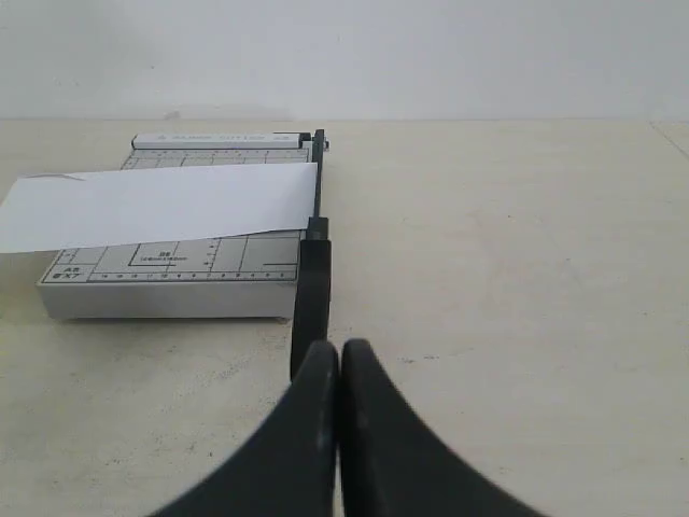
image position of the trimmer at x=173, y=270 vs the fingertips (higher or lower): higher
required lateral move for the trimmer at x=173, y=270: left
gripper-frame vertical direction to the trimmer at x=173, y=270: down
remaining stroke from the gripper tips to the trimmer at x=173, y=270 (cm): 22.6
